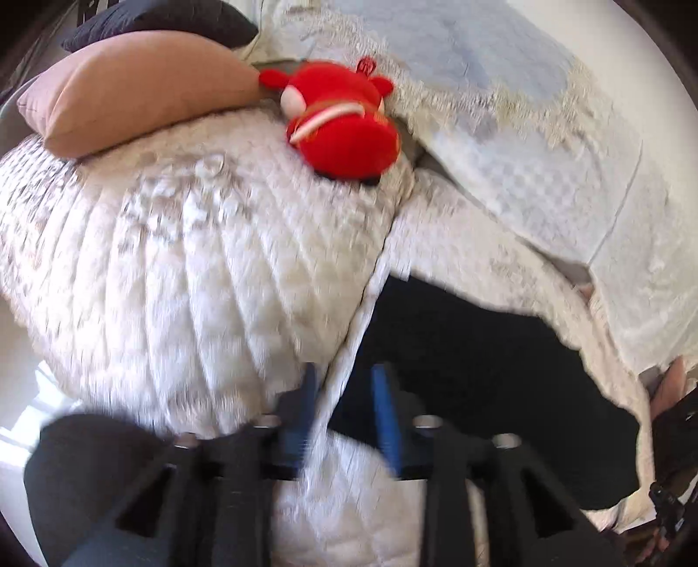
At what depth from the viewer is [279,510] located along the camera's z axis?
0.11m

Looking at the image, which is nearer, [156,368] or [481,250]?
[156,368]

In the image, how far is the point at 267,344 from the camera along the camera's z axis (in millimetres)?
150

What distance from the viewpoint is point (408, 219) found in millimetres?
336

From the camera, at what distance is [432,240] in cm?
31.7

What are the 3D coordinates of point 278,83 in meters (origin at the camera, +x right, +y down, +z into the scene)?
(-0.107, -0.350, 0.321)

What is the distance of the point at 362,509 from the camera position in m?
0.12

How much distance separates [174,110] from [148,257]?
0.25 m

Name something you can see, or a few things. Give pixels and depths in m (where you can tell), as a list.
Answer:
- tan pillow [135,104]
- red plush toy [344,130]: 0.256 m
- pants [471,371]: 0.197 m

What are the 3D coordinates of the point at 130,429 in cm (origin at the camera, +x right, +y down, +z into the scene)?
(-10.8, 6.5, 9.1)

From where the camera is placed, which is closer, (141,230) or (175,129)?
(141,230)

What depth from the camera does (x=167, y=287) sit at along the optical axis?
136 mm

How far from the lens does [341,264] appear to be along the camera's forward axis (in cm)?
22.5

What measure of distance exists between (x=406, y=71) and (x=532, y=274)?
44.2 cm

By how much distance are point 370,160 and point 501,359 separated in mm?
263

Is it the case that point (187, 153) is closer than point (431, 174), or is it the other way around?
point (187, 153)

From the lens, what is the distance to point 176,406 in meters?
0.11

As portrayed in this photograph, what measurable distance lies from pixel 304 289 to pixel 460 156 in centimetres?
46.1
